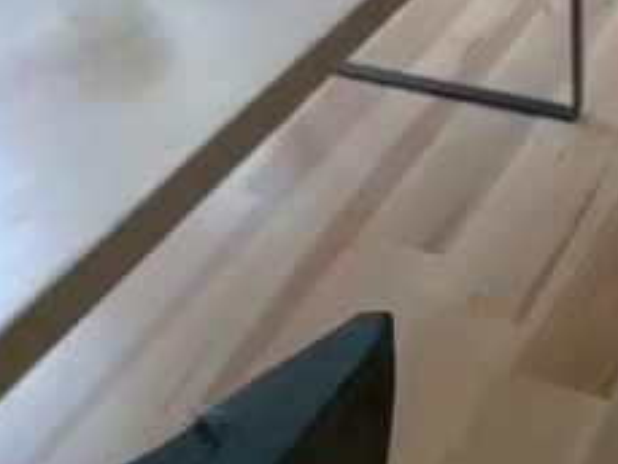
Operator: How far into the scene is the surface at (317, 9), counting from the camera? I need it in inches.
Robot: Roughly 10.1 in
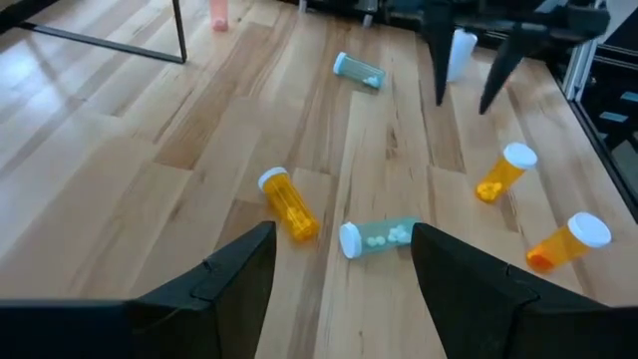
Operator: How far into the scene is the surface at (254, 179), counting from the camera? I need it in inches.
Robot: Roughly 11.7 in
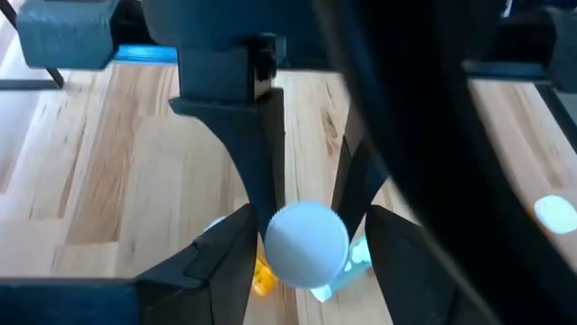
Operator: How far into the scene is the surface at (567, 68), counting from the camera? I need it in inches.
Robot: Roughly 3.9 in
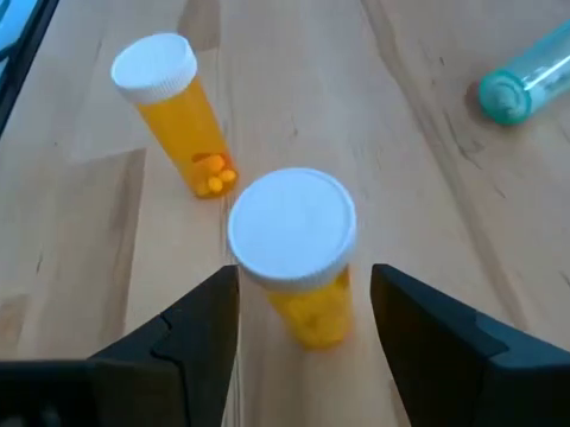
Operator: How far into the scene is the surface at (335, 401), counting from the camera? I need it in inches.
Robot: Roughly 4.4 in
